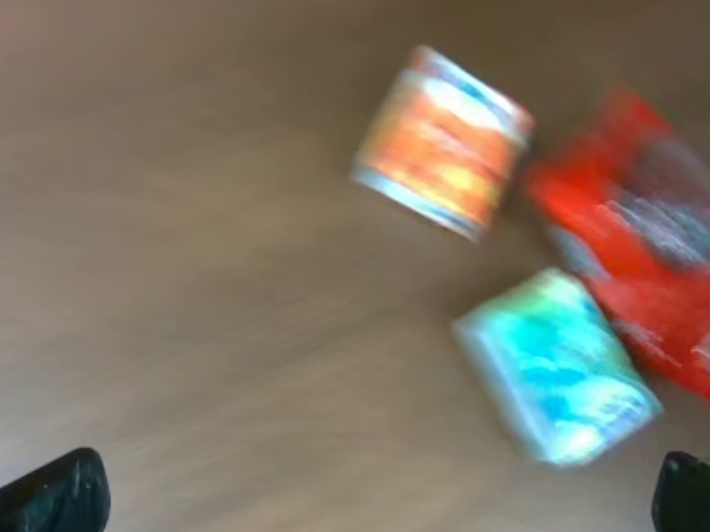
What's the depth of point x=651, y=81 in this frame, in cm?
34.2
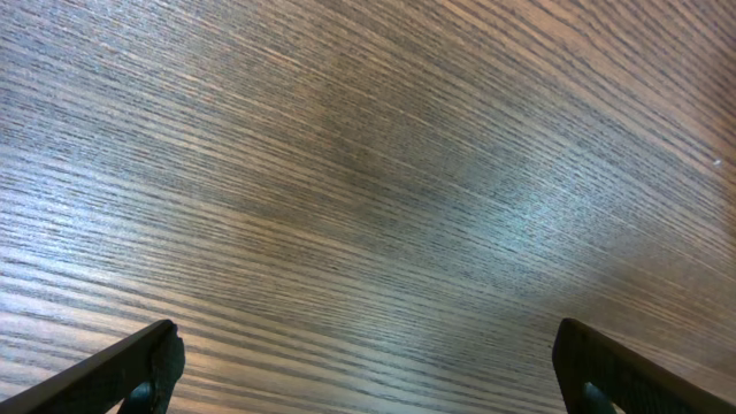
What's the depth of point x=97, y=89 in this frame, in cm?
9.9
